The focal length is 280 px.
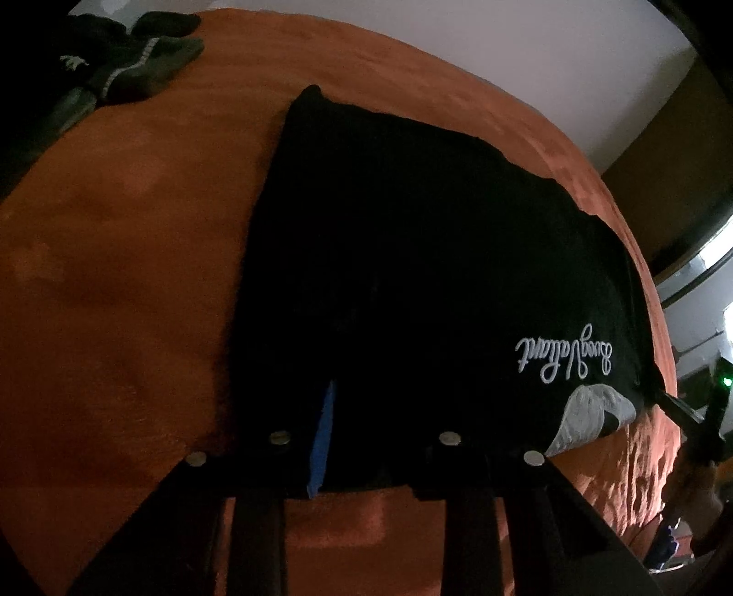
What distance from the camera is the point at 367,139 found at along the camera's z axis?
0.654 feet

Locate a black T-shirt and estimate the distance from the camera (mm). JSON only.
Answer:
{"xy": [412, 257], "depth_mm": 163}

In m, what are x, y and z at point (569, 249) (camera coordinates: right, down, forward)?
(0.204, -0.060, 0.224)

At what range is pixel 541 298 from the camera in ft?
0.610

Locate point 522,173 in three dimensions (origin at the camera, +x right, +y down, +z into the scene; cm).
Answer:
(17.5, -15.1, 25.3)

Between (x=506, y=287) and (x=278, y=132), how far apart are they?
0.199 m

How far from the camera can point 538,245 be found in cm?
20.8

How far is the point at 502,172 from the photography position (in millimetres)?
239

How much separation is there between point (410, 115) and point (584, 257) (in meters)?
0.261

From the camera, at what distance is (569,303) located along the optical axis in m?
0.194

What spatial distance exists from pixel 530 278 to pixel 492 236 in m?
0.044

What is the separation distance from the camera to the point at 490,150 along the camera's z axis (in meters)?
0.251

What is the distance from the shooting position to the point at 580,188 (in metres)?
0.442

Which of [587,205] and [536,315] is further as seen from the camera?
[587,205]

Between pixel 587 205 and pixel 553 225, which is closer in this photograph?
pixel 553 225

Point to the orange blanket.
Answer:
(115, 275)

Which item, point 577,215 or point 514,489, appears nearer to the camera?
point 514,489

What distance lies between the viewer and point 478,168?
0.749 ft

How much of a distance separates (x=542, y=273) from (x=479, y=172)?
0.109 m
